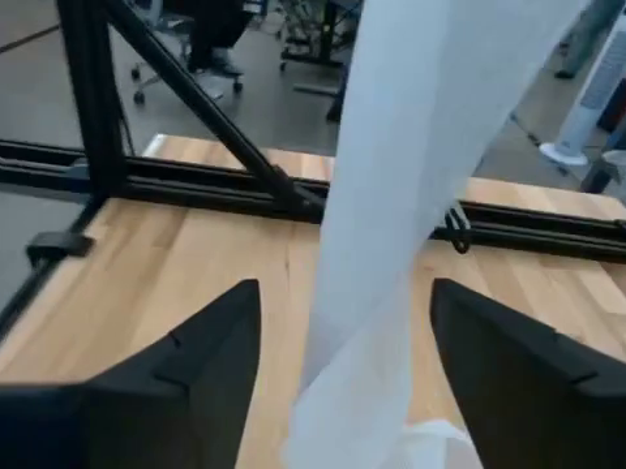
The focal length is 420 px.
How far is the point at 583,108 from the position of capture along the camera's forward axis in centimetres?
244.3

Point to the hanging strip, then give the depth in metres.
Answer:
(381, 222), 0.099 metres

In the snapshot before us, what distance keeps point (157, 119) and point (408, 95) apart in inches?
90.97

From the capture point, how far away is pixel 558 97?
142.36 inches

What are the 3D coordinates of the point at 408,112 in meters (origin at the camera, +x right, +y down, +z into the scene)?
(0.020, -0.026, 0.089)

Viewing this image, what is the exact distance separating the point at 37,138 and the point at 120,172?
1739mm

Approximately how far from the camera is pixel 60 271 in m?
0.399

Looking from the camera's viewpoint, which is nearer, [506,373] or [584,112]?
[506,373]

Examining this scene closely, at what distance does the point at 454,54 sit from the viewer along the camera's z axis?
8.5cm

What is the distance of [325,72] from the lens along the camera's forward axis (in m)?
3.074

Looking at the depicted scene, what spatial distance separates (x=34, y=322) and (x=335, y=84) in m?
2.801

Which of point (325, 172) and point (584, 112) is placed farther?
point (584, 112)

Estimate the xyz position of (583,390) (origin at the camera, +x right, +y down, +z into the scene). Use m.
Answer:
(0.037, 0.021, 0.058)

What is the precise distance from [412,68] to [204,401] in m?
0.073

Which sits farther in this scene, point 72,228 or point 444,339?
point 72,228

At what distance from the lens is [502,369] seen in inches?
2.96

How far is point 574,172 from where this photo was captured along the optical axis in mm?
2436

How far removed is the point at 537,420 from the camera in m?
0.066
